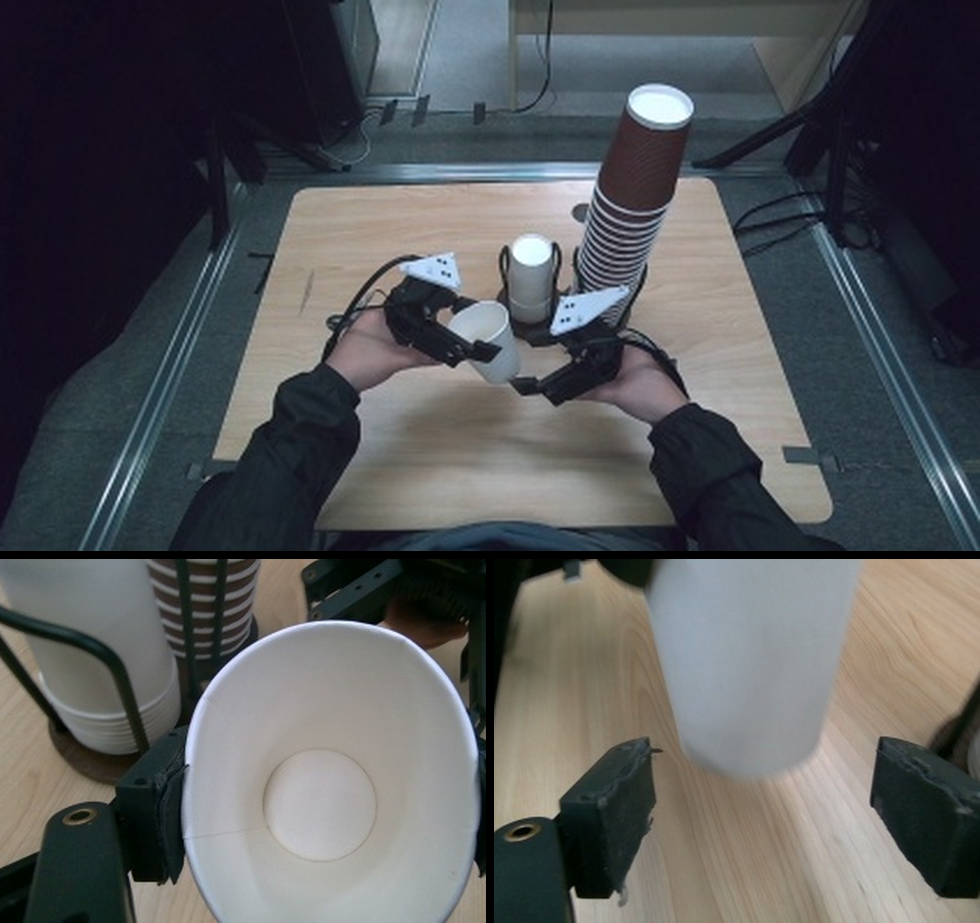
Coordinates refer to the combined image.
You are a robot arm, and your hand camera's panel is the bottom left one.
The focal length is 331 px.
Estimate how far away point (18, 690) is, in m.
0.241
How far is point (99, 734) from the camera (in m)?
0.195
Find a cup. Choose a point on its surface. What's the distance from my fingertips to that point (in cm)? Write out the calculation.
Where the fingertips would meet: pixel (310, 763), depth ≈ 11.4 cm
Cup: pixel (317, 787), depth ≈ 11.1 cm
Forward = object depth − fingertip depth = 11.1 − 11.4 = -0.3 cm
Right of the fingertips ≈ 0.2 cm
Down from the fingertips ≈ 0.8 cm
Total distance = √(forward² + right² + down²) = √((-0.3)² + 0.2² + 0.8²) = 0.9 cm
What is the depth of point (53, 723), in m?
0.212
